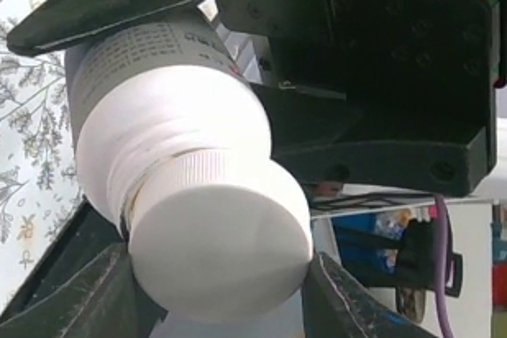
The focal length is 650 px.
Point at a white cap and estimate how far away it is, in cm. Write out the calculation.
Position in the image: (222, 219)
Edge pixels: (130, 235), (310, 235)
Span in the image = 310 − 130 = 180 px
True span ≈ 3.7 cm
Depth = focal length × true span / span in the image = 650 × 3.7 / 180 = 13.4 cm
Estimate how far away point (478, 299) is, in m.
2.80
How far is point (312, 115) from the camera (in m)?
0.21
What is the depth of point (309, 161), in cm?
20.2
